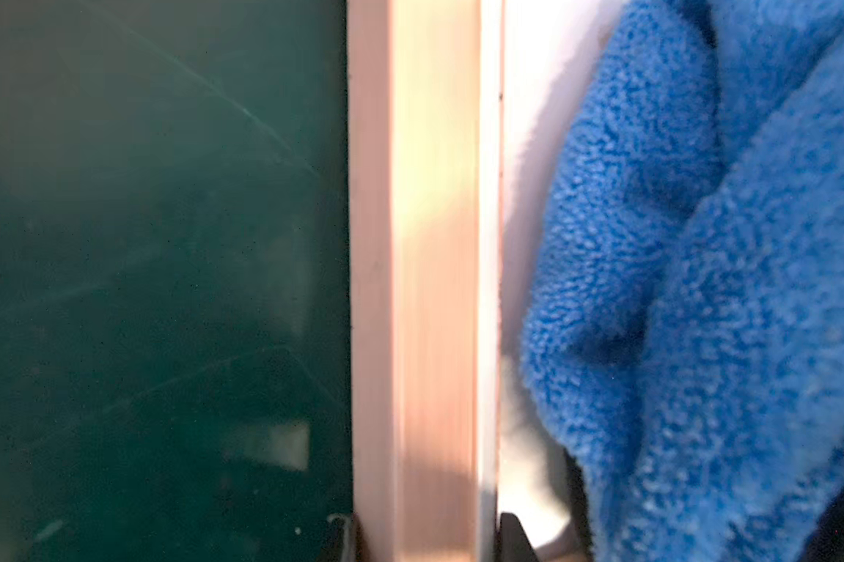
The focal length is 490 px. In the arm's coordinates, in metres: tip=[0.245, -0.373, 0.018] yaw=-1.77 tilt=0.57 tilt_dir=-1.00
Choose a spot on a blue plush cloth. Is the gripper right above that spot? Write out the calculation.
Blue plush cloth: pixel (747, 322)
Going straight down, the gripper lands at: (426, 501)
Gap right in the picture ~ 0.033 m
Gap up in the picture ~ 0.038 m
Picture right, in the arm's axes = (cos(yaw), sin(yaw)) = (cos(-1.77), sin(-1.77)) = (-0.198, -0.980)
Picture up, in the arm's axes = (-sin(yaw), cos(yaw)) = (0.980, -0.198)
Move = gap right * picture right + gap up * picture up = 0.033 * (-0.198, -0.980) + 0.038 * (0.980, -0.198) = (0.031, -0.040) m
New position = tip + move = (0.245, -0.373) + (0.031, -0.040) = (0.276, -0.413) m
Distance to move = sqrt(0.031**2 + (-0.040)**2) = 0.051 m
Lined up (within 0.02 m)? 0.051 >= 0.02, so no
